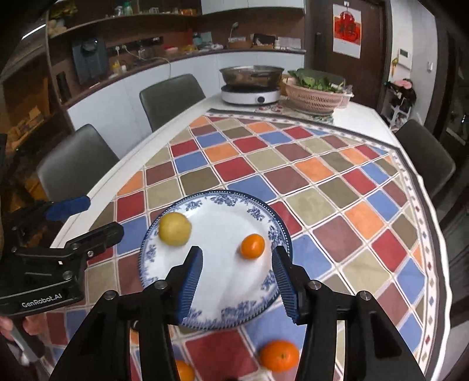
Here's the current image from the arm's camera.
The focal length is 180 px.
(1) Would 'it's to the left of the small orange at (253, 245)' be a correct hint for locating the green fruit at (175, 225) in this photo?
Solution: yes
(2) Would a person facing the camera see the green fruit at (175, 225) to the left of the small orange at (253, 245)?
Solution: no
